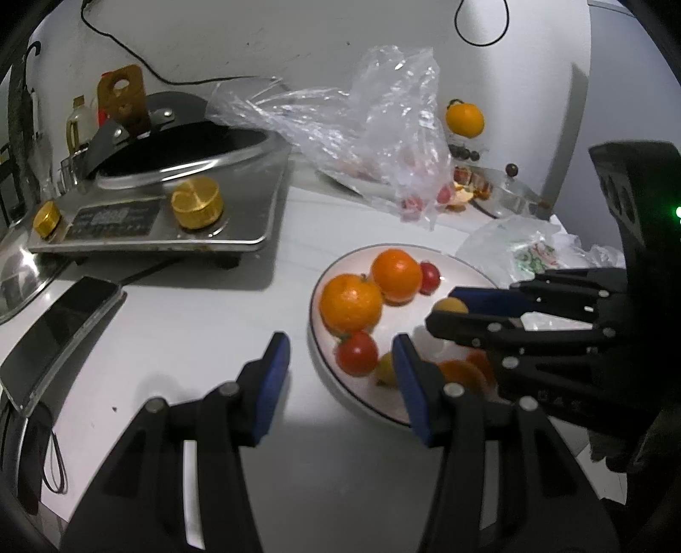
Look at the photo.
depth at the spot at x=299, y=260: 0.266 meters
depth at the spot at x=241, y=267: 0.247 meters
depth at the spot at x=553, y=340: 0.082 meters
